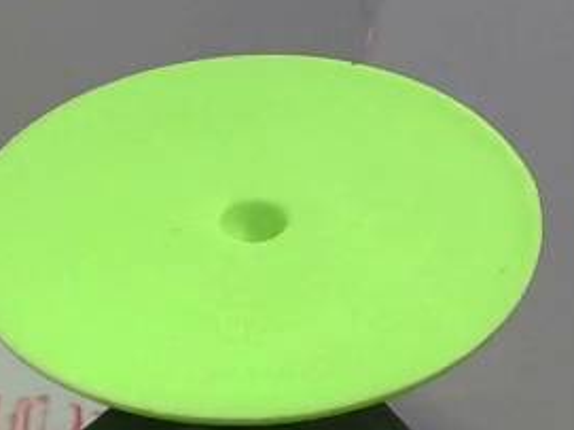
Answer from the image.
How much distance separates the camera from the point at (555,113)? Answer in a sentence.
The image puts the point at (555,113) at a depth of 736 mm.
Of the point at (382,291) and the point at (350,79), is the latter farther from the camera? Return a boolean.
True
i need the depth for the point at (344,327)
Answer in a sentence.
The point at (344,327) lies at roughly 96 mm from the camera.
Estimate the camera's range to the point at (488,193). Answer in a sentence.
The camera depth at the point at (488,193) is 110 mm.
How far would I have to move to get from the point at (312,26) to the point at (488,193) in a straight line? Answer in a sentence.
The point at (488,193) lies at a distance from the point at (312,26) of about 719 mm.
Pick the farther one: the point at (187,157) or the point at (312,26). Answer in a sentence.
As for the point at (187,157) and the point at (312,26), the farther away is the point at (312,26).
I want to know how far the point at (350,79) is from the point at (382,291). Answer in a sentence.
The point at (350,79) and the point at (382,291) are 42 mm apart.
